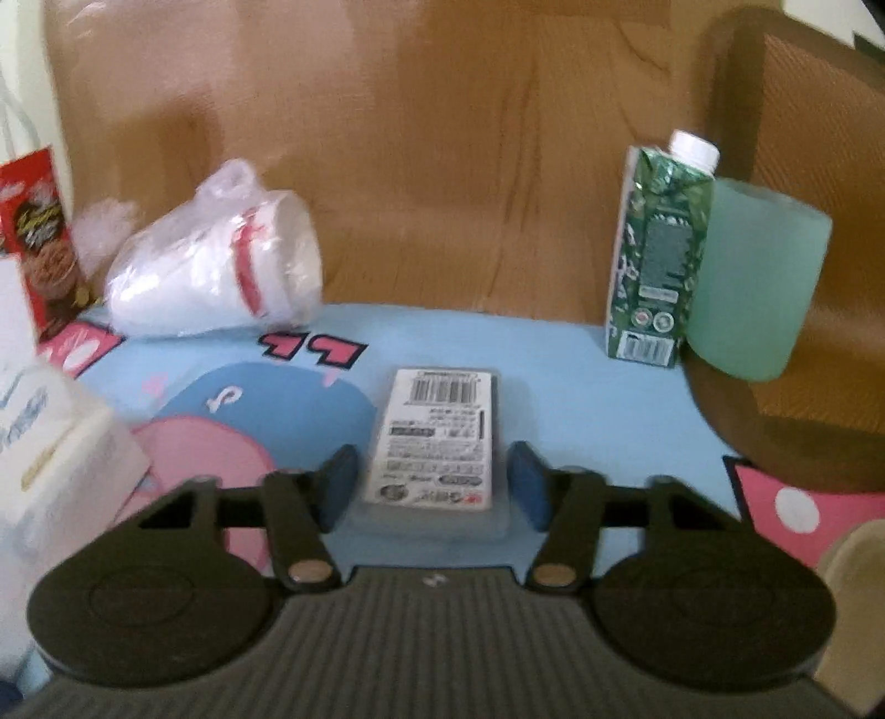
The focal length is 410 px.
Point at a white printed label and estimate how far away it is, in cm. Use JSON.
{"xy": [435, 443], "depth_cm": 16.2}
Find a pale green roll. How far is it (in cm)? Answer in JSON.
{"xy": [764, 288], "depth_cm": 16.8}
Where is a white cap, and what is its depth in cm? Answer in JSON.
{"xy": [694, 152], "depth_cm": 16.3}
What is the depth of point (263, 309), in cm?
22.8
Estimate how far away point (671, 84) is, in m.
0.183
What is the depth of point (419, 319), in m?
0.254
